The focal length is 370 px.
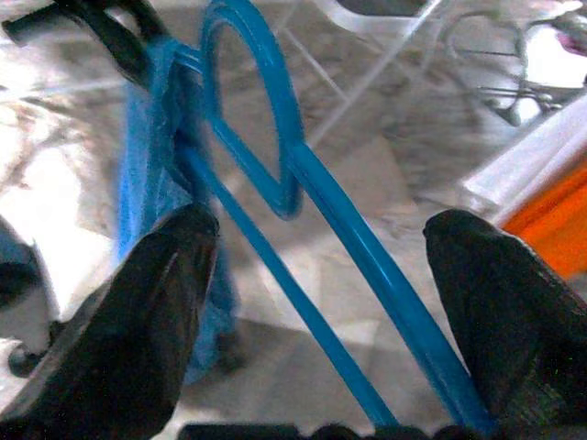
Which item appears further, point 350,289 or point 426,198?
point 426,198

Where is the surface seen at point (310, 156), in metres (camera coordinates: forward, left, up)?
(0.115, -0.005, 0.019)

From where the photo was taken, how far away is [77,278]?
0.789m

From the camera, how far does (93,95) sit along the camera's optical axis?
106.8 centimetres

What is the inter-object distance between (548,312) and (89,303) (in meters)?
0.077

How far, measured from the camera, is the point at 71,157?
3.093 ft

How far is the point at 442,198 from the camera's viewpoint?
1.138 meters

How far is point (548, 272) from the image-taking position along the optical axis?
0.220ft

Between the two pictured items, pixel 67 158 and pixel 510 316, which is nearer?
pixel 510 316

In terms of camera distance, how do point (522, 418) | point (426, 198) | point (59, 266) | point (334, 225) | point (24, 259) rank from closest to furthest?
1. point (522, 418)
2. point (334, 225)
3. point (24, 259)
4. point (59, 266)
5. point (426, 198)

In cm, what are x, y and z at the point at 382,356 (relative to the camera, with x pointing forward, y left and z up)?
(83.4, -20.2, -31.3)

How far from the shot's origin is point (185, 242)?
7.6 cm

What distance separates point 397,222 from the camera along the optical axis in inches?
41.18

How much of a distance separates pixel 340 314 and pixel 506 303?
82.9cm

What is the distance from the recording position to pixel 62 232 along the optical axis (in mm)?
836

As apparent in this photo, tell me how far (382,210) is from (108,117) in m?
0.811

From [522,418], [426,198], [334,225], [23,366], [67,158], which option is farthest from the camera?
[426,198]

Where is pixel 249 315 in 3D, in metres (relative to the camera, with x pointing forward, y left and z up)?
(0.818, 0.097, -0.217)

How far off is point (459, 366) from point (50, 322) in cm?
54.6

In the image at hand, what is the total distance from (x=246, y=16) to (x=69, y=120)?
42.29 inches

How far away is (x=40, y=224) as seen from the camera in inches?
32.92

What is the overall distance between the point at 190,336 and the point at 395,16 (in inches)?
40.29

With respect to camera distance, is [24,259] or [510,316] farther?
[24,259]
